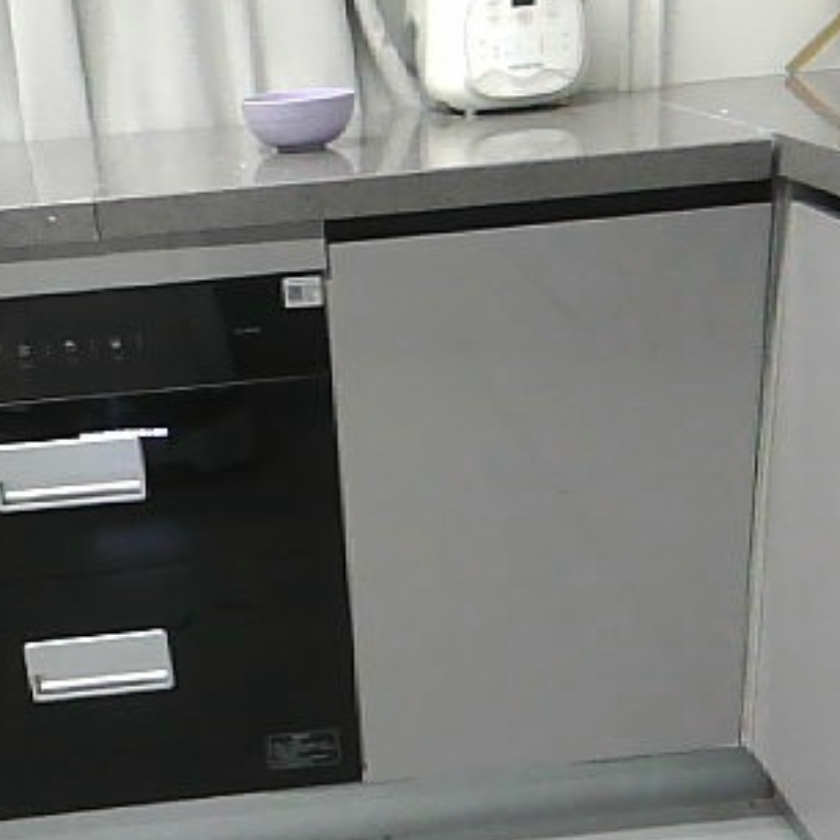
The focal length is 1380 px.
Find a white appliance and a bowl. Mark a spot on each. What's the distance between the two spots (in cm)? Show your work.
White appliance: at (492, 45), depth ≈ 172.3 cm
Bowl: at (292, 119), depth ≈ 153.7 cm
Gap in the image plane ≈ 29.0 cm
Depth gap = 172.3 − 153.7 = 18.6 cm
Total distance = √(gap in the image plane² + depth gap²) = √(29.0² + 18.6²) = 34.5 cm
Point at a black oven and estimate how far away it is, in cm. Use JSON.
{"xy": [72, 522], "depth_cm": 152.0}
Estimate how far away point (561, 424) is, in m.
1.501
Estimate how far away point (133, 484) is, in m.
1.504
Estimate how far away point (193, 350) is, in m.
1.444
